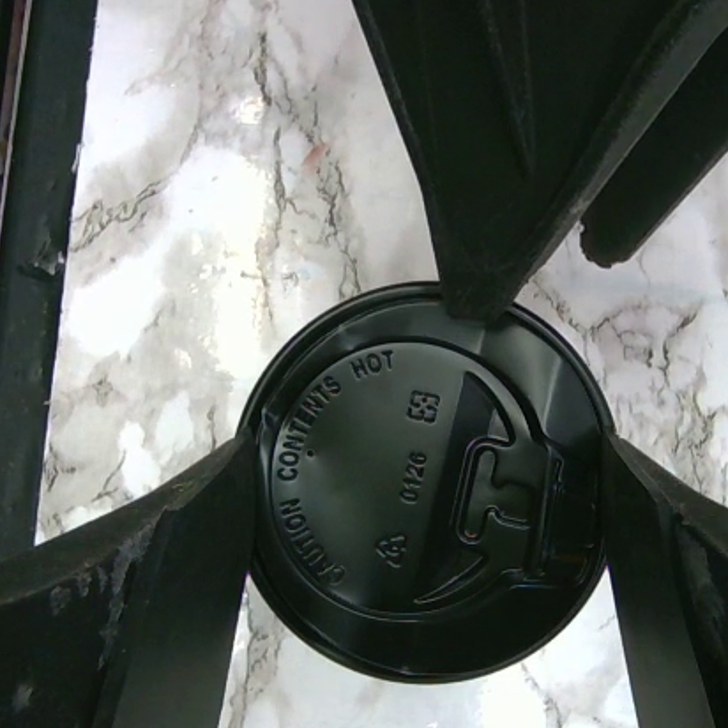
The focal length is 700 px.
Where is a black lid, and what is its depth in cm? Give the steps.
Position in the image: (430, 550)
Endpoints: (426, 285), (426, 679)
Size in the image = 679 − 285 = 394 px
Physical size ≈ 8.5 cm
Depth = focal length × physical size / size in the image = 700 × 8.5 / 394 = 15.1 cm
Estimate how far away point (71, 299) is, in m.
0.264
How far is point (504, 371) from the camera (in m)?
0.152
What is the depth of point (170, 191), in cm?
27.0
